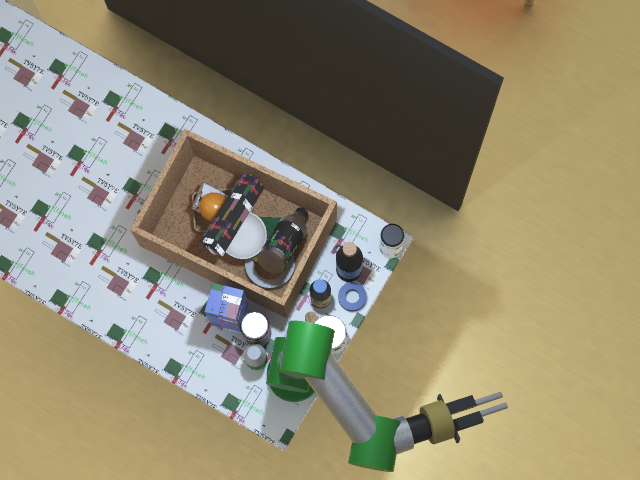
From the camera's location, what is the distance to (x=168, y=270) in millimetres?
3499

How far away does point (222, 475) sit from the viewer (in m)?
4.284

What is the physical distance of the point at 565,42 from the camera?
4.544m

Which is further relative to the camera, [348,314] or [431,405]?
[348,314]

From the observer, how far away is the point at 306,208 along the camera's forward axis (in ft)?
11.511

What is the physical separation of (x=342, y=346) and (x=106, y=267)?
58.2cm

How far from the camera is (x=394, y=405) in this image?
431.9 cm

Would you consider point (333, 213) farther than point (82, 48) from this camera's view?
No

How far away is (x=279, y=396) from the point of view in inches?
133.95

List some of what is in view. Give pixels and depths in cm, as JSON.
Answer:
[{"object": "bottle", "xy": [320, 293], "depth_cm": 333.8}]

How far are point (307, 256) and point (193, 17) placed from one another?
1086mm

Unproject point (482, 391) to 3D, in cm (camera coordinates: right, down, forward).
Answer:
(46.3, 43.1, 432.5)

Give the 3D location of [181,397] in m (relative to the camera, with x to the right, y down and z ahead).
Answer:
(-0.395, 0.449, 4.332)

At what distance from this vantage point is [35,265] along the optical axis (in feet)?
11.503

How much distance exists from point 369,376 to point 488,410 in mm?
1234

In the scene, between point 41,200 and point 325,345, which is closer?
point 325,345

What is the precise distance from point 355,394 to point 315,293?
390 millimetres

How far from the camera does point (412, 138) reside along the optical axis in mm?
4021
